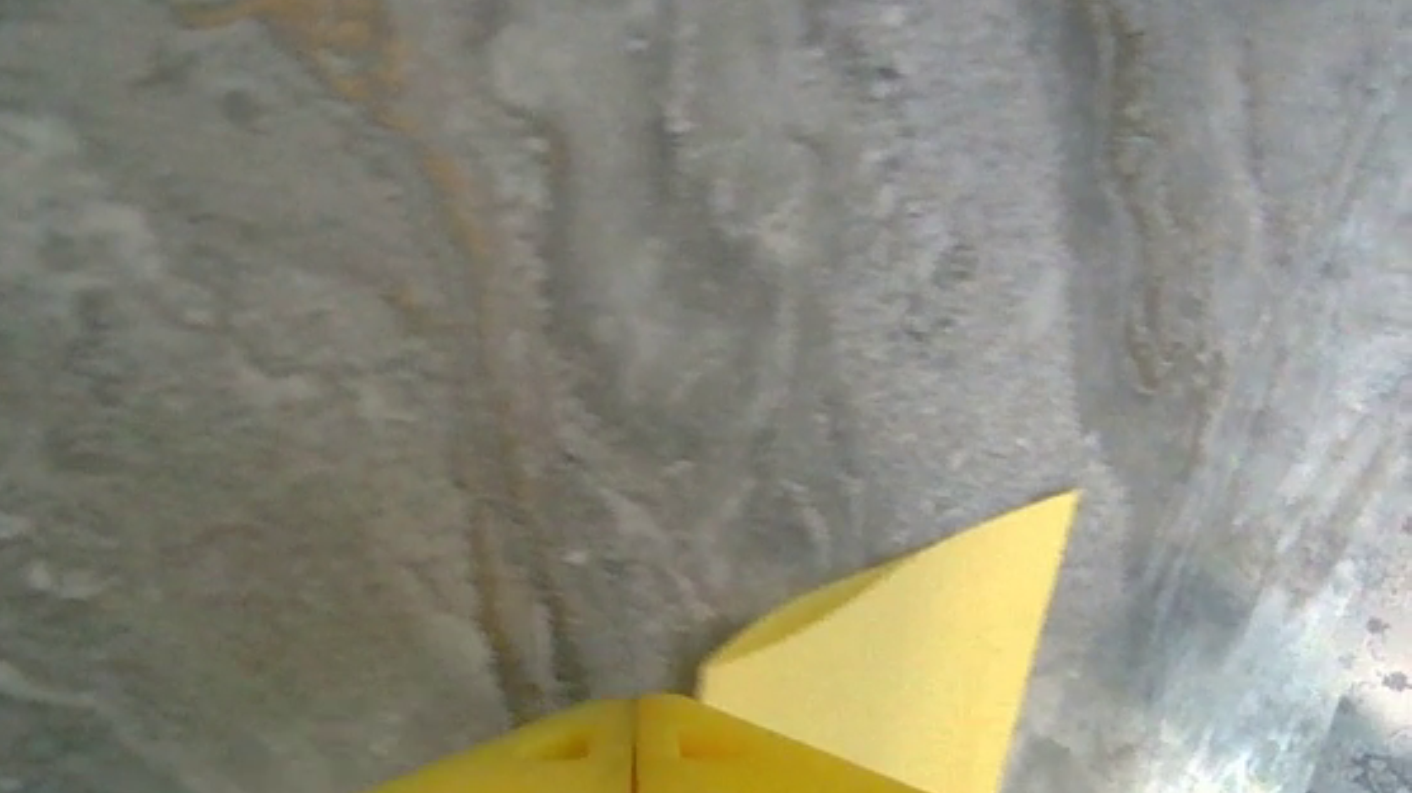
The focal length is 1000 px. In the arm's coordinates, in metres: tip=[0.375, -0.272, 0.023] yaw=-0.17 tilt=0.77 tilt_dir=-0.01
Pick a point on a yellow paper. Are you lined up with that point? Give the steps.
Yellow paper: at (896, 667)
Spot straight below the gripper: (583, 719)
Gap right in the picture ≈ 0.058 m
Gap up in the picture ≈ -0.023 m, ignoring height (the point only appears above the landing spot because of the viewpoint)
Picture right, in the arm's axes = (cos(yaw), sin(yaw)) = (cos(-0.17), sin(-0.17)) = (0.986, -0.169)
Picture up, in the arm's axes = (-sin(yaw), cos(yaw)) = (0.169, 0.986)
Move = gap right × picture right + gap up × picture up = 0.058 × (0.986, -0.169) + (-0.023) × (0.169, 0.986) = (0.053, -0.032) m
Goal = tip + move = (0.375, -0.272) + (0.053, -0.032) = (0.428, -0.304) m
Length of the move = √(0.053² + (-0.032)²) = 0.062 m
Lined up (within 0.02 m)? 0.062 ≥ 0.02, so no
